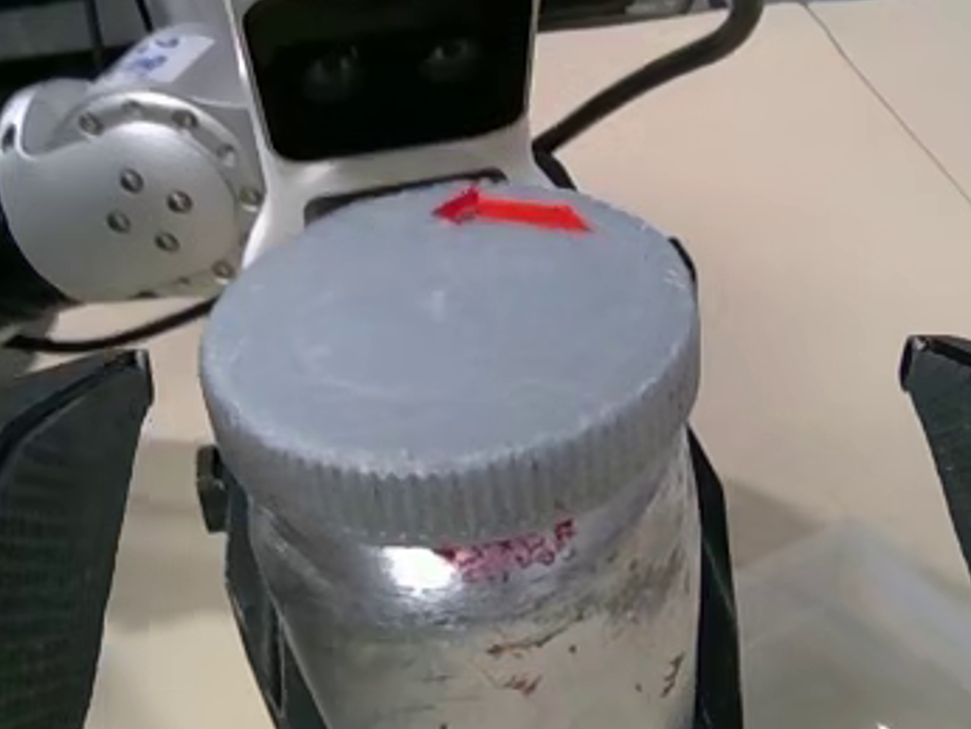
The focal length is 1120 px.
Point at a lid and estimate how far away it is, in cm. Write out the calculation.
Location: (454, 367)
Edge pixels: (203, 386), (696, 341)
Apparent size = √((696 − 203)² + (386 − 341)²) = 495 px
Real size ≈ 4.3 cm
Distance = focal length × real size / apparent size = 1120 × 4.3 / 495 = 9.7 cm
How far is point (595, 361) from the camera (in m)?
0.094
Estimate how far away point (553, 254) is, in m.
0.110
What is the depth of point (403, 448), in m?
0.088
